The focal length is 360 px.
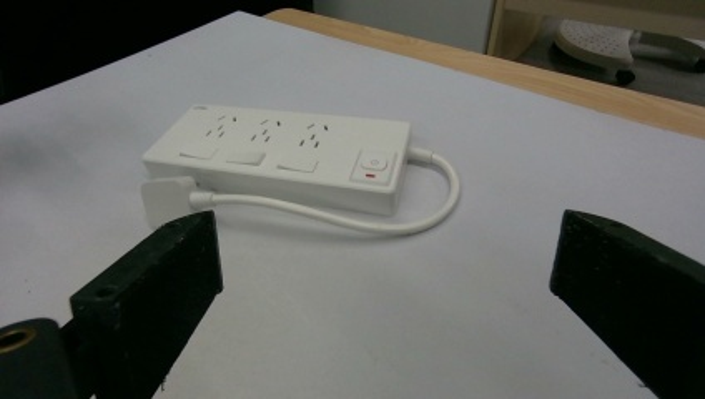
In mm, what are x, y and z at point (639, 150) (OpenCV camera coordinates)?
(237, -40, 296)

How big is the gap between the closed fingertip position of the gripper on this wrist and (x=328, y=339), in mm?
119

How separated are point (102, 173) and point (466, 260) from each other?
1.053 feet

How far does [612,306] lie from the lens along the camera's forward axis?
77mm

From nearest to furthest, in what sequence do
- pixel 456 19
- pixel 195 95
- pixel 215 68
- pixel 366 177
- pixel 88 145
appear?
pixel 366 177, pixel 88 145, pixel 195 95, pixel 215 68, pixel 456 19

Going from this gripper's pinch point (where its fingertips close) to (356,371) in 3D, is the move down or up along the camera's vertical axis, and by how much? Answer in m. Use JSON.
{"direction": "down", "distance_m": 0.085}

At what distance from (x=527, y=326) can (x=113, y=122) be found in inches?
16.94

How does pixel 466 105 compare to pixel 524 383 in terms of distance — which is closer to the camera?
pixel 524 383

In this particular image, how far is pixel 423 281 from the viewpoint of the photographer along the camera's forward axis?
8.86 inches

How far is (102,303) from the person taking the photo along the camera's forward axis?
0.189 feet

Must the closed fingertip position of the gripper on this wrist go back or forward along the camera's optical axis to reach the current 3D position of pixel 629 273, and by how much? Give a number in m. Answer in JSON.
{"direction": "back", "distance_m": 0.040}

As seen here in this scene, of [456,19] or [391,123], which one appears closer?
[391,123]

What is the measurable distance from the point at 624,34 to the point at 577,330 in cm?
188.4

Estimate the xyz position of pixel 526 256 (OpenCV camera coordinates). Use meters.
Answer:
(0.113, 0.037, 0.232)

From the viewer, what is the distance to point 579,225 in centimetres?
8.5

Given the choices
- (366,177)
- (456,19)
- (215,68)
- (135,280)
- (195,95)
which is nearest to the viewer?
(135,280)

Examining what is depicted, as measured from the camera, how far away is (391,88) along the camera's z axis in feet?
1.29

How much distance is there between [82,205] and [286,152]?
17.8 centimetres

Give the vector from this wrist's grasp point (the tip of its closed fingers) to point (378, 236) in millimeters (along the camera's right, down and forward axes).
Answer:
(10, 20, 141)

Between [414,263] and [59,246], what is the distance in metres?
0.26

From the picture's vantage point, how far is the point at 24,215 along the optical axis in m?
0.29

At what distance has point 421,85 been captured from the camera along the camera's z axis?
392mm

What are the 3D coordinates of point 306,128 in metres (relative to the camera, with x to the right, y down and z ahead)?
(-0.038, -0.060, 0.307)

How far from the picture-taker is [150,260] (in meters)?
0.07

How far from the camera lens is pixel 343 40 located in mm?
493

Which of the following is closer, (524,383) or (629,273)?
(629,273)

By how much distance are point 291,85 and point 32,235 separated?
10.80 inches
